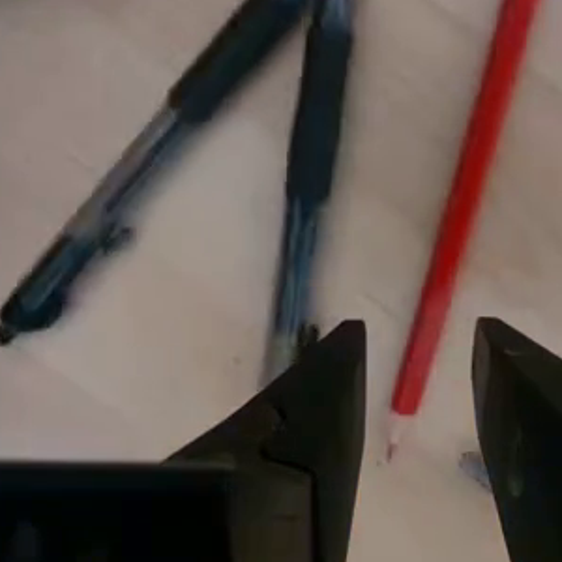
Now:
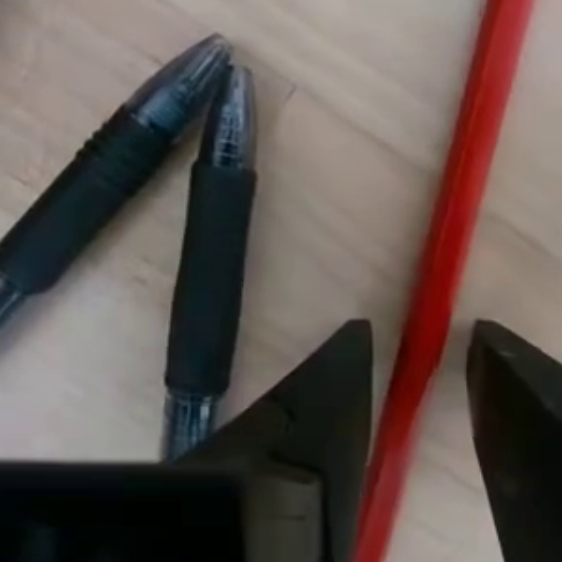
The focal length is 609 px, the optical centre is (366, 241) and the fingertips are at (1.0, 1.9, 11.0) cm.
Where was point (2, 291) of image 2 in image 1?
[174, 122]
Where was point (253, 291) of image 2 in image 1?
[349, 124]
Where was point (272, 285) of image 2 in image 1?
[363, 120]
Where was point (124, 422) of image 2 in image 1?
[254, 226]
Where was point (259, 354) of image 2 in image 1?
[352, 172]
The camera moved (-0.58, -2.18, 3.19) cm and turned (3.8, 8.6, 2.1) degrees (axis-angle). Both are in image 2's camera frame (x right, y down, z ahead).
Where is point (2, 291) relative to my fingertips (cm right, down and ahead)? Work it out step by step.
Match in image 1: (174, 122)
Lens distortion: small
Without the rotation = (174, 122) rotated by (-3.8, -8.6, -2.1) degrees = (67, 167)
Parallax in y = 167 - 291 = -124 px
Pixels from centre = 167 - 241 = -74 px
Depth = (focal length * move down - pixels from centre * move ahead) / parallax = (609 * (-2.18) - (-74) * 3.19) / (-124) = (-1327.62 - (-236.06)) / (-124) = -1091.56 / (-124) = 8.8 cm
Right of the camera = (x - centre x) * depth / focal length = (2 - 366) * 8.8 / 609 = -5.3 cm
Down from the camera = (y - centre y) * depth / focal length = (291 - 241) * 8.8 / 609 = 0.7 cm
Offset = (right, down, depth) - fingertips = (-5.3, 0.7, 8.8) - (1.0, 1.9, 11.0) = (-6.3, -1.2, -2.2) cm
Is that point where the fingertips would close? no
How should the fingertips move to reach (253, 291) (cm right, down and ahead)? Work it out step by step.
Match in image 1: (349, 124)
Lens distortion: small
Without the rotation = (349, 124) rotated by (-3.8, -8.6, -2.1) degrees = (253, 166)
Parallax in y = 166 - 291 = -125 px
Pixels from centre = 166 - 241 = -75 px
Depth = (focal length * move down - pixels from centre * move ahead) / parallax = (609 * (-2.18) - (-75) * 3.19) / (-125) = (-1327.62 - (-239.25)) / (-125) = -1088.37 / (-125) = 8.7 cm
Right of the camera = (x - centre x) * depth / focal length = (253 - 366) * 8.7 / 609 = -1.6 cm
Down from the camera = (y - centre y) * depth / focal length = (291 - 241) * 8.7 / 609 = 0.7 cm
Offset = (right, down, depth) - fingertips = (-1.6, 0.7, 8.7) - (1.0, 1.9, 11.0) = (-2.6, -1.2, -2.3) cm
Is that point where the fingertips would close? no
